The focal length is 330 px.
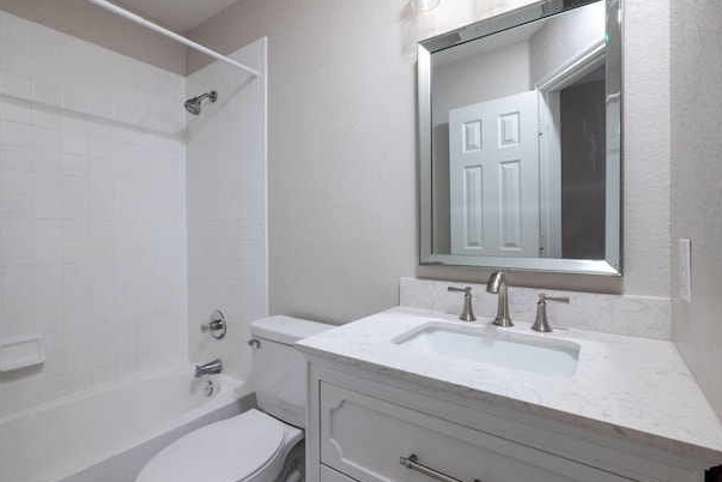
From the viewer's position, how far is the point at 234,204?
179cm

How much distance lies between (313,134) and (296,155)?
0.13m

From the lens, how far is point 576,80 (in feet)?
3.05

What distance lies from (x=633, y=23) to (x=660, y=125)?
27cm

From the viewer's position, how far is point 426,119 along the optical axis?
1158 millimetres

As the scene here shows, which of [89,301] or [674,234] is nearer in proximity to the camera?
[674,234]

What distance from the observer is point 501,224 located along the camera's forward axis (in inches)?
41.3

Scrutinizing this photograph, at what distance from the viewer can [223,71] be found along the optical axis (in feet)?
6.06

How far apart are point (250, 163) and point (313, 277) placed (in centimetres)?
69

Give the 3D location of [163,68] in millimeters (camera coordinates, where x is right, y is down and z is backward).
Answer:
(-1154, -1005, -1965)

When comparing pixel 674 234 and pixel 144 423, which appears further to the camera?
pixel 144 423

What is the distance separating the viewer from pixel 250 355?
1.70 metres

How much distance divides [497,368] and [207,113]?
78.0 inches

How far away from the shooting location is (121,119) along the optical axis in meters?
1.80

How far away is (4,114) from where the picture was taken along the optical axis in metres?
1.44

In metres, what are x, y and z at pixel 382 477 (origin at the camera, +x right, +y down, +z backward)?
(0.05, 0.51, -0.71)

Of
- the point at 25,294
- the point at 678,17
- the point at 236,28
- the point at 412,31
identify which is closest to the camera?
the point at 678,17

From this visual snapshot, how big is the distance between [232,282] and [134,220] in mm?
652

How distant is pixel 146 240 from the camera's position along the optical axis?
1.89 metres

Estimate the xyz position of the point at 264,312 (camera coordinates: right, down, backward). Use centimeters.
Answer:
(-48, 35, -166)

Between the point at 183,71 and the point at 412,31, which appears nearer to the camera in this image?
the point at 412,31

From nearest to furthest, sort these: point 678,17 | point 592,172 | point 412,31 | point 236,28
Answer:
point 678,17, point 592,172, point 412,31, point 236,28

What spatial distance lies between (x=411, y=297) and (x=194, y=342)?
1.50 metres
